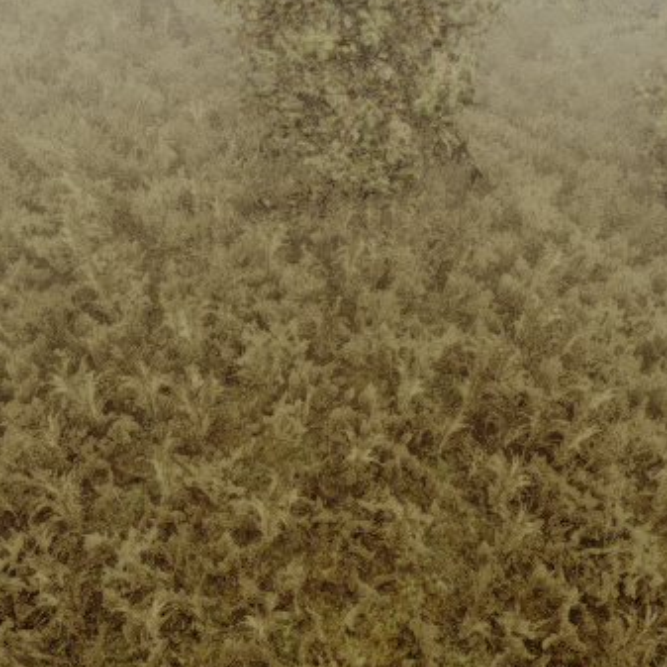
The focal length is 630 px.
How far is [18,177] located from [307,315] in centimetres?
369

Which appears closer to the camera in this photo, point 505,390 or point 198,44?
point 505,390

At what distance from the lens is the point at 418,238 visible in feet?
22.5

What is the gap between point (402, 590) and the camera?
16.9 ft

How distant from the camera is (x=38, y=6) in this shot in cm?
866

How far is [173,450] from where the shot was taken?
558 centimetres

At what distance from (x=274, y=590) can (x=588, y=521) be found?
2.52 meters

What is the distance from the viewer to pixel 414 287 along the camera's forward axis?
21.3 feet

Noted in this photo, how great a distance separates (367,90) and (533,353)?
2.92m

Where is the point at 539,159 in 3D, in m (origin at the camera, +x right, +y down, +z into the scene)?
(2.84, -2.40, 8.19)

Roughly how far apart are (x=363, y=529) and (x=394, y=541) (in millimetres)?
302

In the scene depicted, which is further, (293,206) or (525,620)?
(293,206)

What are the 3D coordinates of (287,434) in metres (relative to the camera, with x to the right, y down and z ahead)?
(-0.36, 0.82, 5.73)

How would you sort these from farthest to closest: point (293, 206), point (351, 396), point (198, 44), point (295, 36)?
point (198, 44), point (293, 206), point (351, 396), point (295, 36)

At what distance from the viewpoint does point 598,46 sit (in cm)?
1028

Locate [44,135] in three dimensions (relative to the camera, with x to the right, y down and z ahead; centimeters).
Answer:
(-302, -214, 680)

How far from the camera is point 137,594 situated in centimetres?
506

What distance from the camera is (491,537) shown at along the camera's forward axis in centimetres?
543

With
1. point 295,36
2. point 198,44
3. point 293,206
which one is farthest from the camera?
point 198,44

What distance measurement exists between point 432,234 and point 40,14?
707cm

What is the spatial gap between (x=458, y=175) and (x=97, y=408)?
4863 millimetres

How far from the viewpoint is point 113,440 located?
226 inches

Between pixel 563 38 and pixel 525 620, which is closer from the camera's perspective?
pixel 525 620
